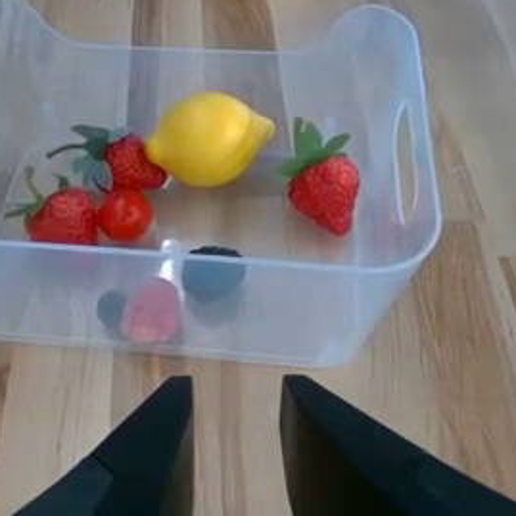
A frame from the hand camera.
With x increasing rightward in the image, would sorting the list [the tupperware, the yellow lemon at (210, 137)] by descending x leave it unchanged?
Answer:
no
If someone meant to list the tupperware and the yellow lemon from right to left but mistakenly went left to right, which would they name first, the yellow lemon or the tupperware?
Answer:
the tupperware
